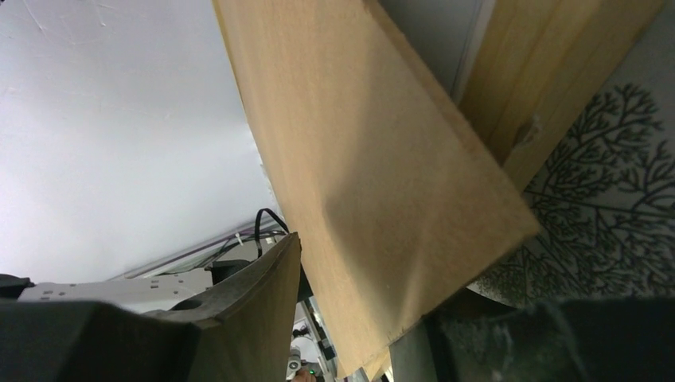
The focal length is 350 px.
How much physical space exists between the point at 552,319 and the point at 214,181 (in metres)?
0.73

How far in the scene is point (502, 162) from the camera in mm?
66

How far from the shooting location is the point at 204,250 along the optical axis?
2.624 feet

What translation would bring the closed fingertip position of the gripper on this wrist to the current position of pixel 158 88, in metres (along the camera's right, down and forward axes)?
(-0.281, -0.182, 0.377)

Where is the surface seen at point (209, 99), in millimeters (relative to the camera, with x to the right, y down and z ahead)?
(-220, -161, 575)

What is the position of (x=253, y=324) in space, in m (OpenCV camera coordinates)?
(-0.018, 0.027, 0.071)

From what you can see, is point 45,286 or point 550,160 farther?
point 45,286

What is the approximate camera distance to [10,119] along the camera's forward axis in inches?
18.54

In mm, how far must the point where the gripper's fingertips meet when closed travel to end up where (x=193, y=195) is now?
633

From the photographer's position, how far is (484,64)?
6.1 cm

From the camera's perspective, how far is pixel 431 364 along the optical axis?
2.39 inches

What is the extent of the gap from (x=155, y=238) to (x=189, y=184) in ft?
0.54

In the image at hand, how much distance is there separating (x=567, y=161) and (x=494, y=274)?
49 millimetres

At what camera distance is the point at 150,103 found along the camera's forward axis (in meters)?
0.54

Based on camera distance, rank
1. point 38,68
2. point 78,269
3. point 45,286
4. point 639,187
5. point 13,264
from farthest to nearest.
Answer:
1. point 78,269
2. point 13,264
3. point 38,68
4. point 45,286
5. point 639,187

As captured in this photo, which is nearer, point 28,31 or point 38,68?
point 28,31

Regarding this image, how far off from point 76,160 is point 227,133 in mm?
240

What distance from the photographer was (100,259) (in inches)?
28.24

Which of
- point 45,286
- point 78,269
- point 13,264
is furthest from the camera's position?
point 78,269

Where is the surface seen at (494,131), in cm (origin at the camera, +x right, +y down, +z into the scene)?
(2.9, -1.2, 6.5)

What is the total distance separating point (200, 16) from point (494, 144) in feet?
1.75

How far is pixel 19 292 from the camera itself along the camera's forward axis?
386mm

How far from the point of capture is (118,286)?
0.41 metres

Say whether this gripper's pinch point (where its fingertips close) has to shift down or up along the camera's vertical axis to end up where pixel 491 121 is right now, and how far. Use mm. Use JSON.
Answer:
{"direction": "up", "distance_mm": 32}

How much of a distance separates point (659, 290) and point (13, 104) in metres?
0.65

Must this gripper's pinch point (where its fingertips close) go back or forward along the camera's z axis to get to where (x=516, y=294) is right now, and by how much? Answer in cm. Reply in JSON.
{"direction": "back", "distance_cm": 4.9}

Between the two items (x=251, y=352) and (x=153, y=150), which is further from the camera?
(x=153, y=150)
